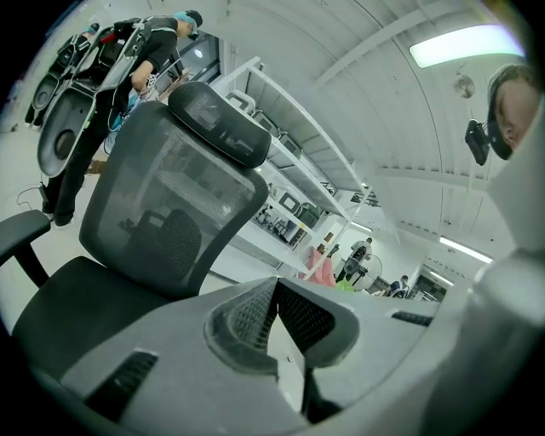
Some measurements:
- Let me know whether point column 351, row 238 is farther from the camera than 8.5 meters.
- No.
- What's the distance from my viewpoint to point column 378, row 145? Tell me briefly.
- Looks like 1.7 meters.
- What's the front-to-back distance from point column 253, row 212 to point column 300, row 106, relative to the camera? Tell me briefly.
- Roughly 0.5 meters farther from the camera.
- Please estimate how far point column 300, row 106 lies from point column 378, row 145. Tell me briefly.
- Roughly 1.7 meters.
- How much distance lies between point column 347, row 108 and point column 195, row 203, point to point? Tell me briefly.
- Best guess: 2.4 meters.
- How far is point column 347, row 108 from where the picture was taken? Tell me briefly.
- The depth is 1.5 meters.
- how much further back is point column 323, row 257 compared to point column 195, row 203
Tell me briefly.
- That's about 1.2 meters.
- I want to know how far point column 253, row 212 is from point column 351, row 238. Tell me briefly.
- I get 5.5 meters.
